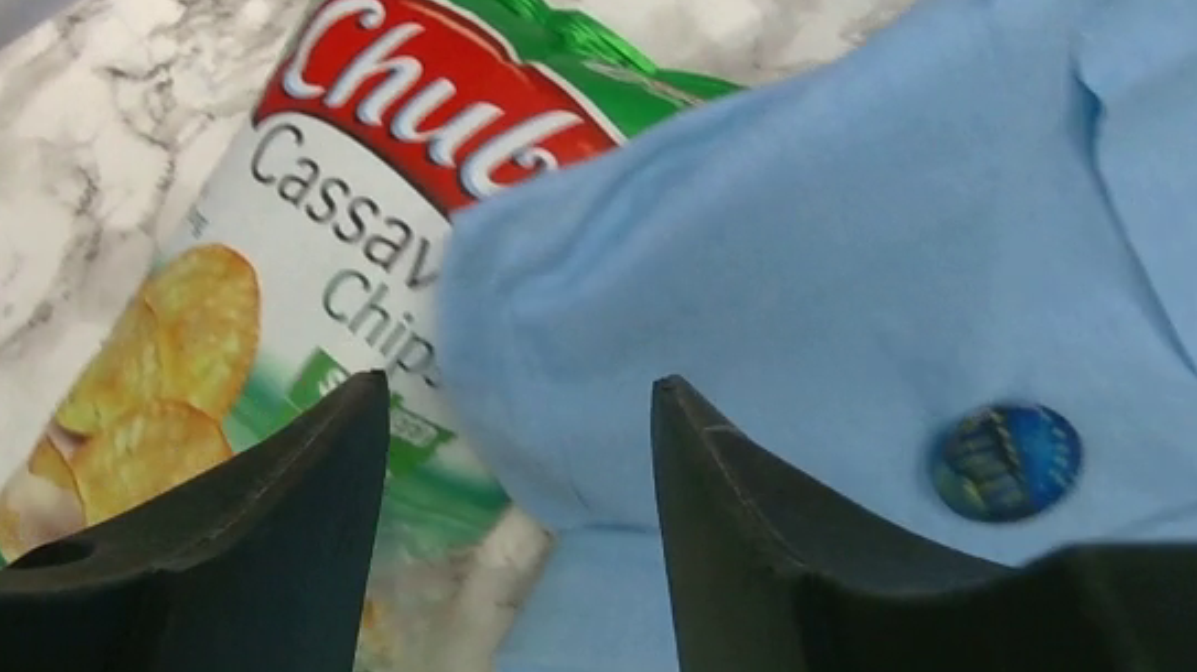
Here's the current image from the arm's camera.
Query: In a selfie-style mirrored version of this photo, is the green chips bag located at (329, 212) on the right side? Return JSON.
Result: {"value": "yes"}
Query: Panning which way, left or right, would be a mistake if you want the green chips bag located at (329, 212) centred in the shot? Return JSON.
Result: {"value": "right"}
